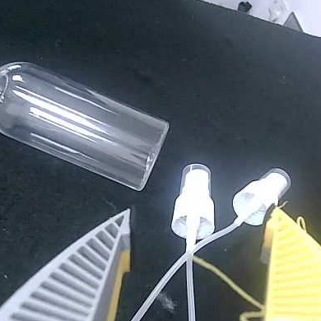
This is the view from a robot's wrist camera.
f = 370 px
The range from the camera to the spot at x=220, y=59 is 0.353 meters.
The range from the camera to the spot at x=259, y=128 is 0.304 meters.
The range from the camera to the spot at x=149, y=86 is 0.297 meters.
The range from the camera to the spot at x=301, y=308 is 0.088 meters.
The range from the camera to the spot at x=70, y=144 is 0.210 meters.
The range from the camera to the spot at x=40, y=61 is 0.280 meters.
